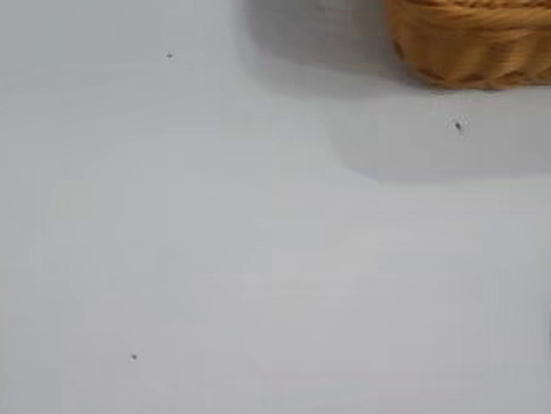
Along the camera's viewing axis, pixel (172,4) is fifty centimetres out.
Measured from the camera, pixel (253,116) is forty-six centimetres away.
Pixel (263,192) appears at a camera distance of forty-three centimetres.
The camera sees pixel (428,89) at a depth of forty-seven centimetres.
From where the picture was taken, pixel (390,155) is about forty-five centimetres away.
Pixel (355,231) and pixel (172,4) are nineteen centimetres apart.
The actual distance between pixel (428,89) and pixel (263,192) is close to twelve centimetres.
